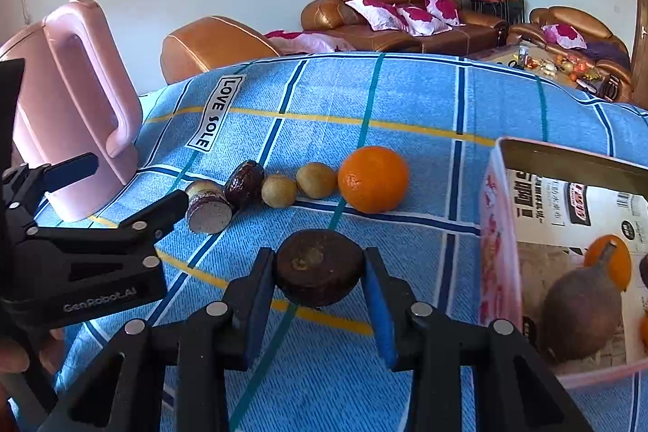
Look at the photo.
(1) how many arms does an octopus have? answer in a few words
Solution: eight arms
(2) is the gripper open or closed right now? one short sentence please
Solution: it's closed around something it's holding.
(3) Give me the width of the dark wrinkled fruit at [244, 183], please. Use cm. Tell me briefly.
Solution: 3.5 cm
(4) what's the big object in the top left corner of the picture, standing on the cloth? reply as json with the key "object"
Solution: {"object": "pink electric kettle or jug"}
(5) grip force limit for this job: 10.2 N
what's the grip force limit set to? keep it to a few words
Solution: 10.2 N
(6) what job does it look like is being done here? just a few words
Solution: sorting fruit into a container
